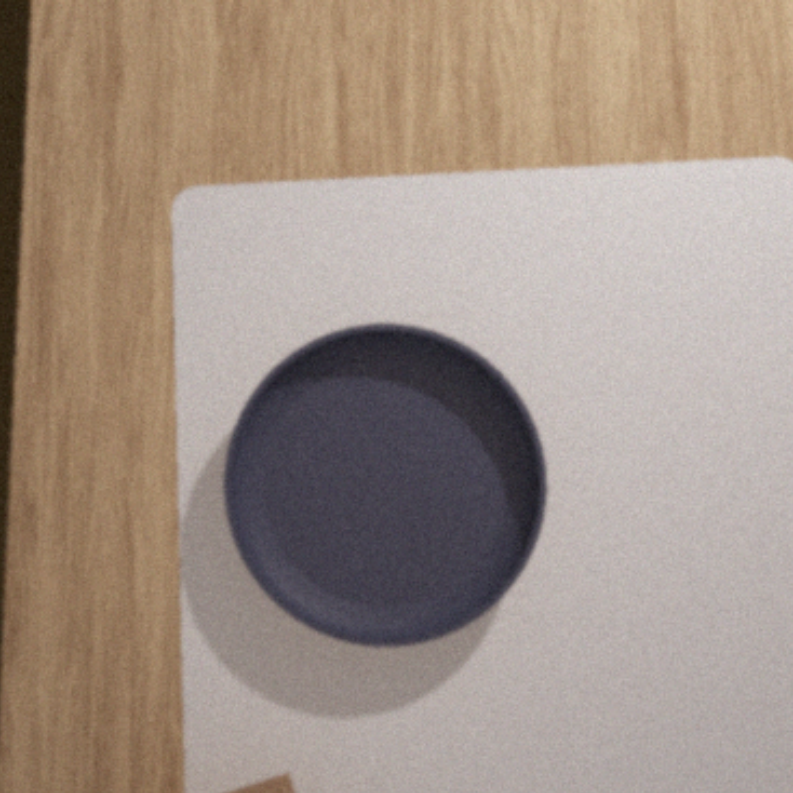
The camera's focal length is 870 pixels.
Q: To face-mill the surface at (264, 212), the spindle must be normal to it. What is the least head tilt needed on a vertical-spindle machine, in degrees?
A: ~0°
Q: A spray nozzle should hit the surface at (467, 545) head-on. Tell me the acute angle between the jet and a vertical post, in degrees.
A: ~0°
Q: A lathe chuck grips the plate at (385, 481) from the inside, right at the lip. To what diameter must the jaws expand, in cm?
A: ~16cm
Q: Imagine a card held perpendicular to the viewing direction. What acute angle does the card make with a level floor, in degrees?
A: ~9°
